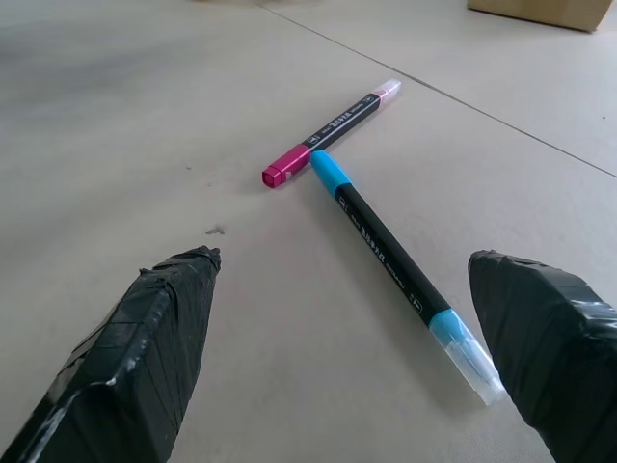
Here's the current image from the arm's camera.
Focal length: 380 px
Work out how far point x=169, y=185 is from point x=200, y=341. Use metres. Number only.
0.130
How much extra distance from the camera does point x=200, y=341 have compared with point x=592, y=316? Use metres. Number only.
0.027
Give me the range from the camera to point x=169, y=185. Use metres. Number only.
0.199
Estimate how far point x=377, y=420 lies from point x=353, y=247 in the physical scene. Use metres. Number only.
0.073
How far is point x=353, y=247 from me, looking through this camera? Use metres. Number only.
0.168
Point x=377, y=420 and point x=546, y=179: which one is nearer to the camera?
point x=377, y=420
